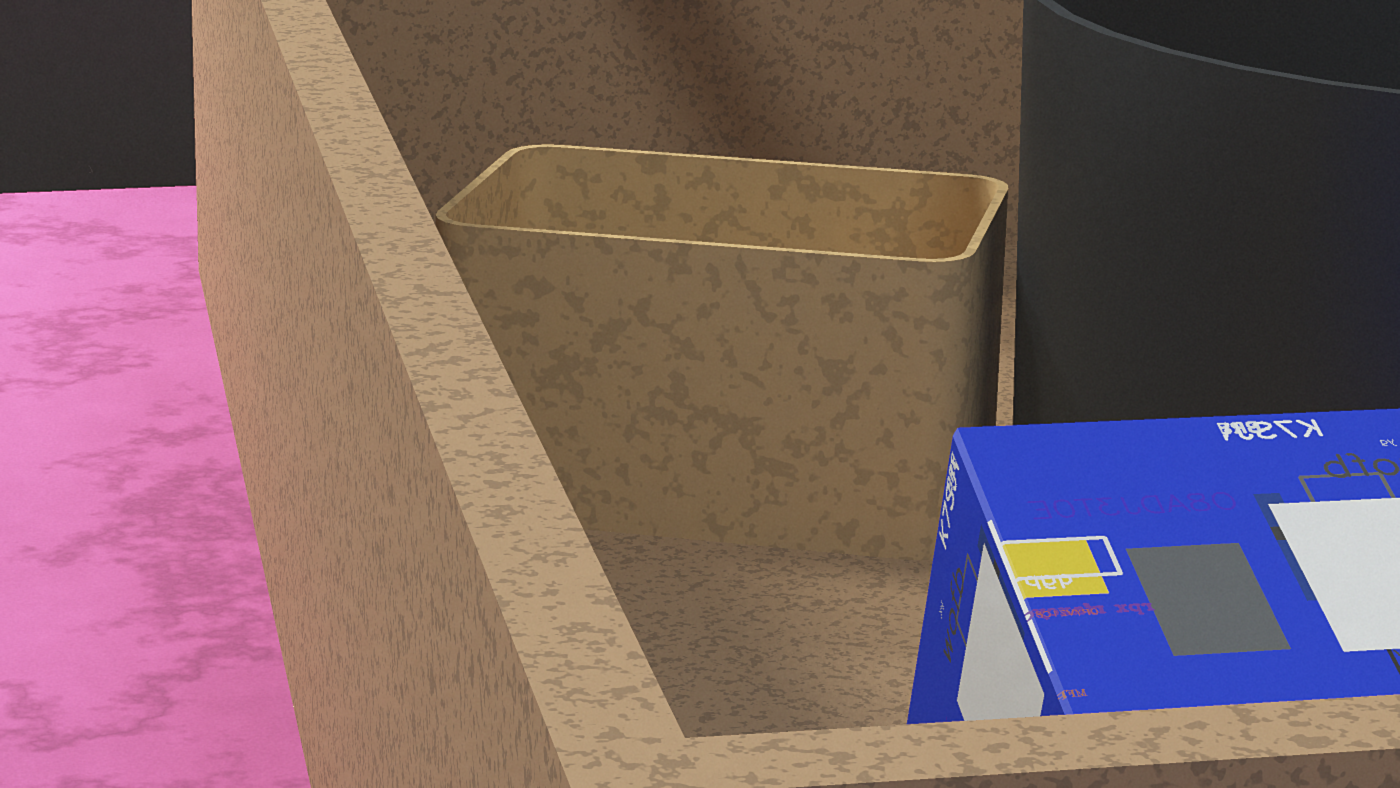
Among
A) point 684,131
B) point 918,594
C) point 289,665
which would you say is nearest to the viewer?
point 289,665

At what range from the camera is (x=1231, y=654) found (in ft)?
1.42

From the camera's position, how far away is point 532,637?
31.9 cm

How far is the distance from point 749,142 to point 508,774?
1.878 ft

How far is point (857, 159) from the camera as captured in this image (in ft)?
2.93

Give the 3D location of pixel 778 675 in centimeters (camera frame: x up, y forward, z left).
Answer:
(-5.2, 61.6, -1.4)

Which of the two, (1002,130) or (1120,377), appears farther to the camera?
(1002,130)

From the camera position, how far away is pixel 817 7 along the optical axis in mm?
879

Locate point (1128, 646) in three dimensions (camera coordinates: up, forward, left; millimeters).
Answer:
(-33, 434, -56)

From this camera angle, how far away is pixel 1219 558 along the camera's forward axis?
0.45 meters

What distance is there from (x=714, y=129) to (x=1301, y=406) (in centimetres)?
31.7

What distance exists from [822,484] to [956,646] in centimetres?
20.3

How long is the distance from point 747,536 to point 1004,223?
0.299 feet

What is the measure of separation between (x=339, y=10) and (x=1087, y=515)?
0.44 meters

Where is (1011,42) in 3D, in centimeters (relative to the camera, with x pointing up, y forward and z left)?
(9.4, 89.3, -8.3)

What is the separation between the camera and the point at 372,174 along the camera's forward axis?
0.49 m

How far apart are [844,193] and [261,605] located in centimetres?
16.5

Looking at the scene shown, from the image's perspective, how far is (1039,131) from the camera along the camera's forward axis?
644 mm

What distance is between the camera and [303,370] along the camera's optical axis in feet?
1.81

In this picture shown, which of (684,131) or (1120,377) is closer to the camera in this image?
(1120,377)

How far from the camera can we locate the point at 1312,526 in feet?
1.50

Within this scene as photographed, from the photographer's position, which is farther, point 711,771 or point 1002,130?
point 1002,130

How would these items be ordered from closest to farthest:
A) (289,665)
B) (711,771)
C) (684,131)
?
1. (711,771)
2. (289,665)
3. (684,131)
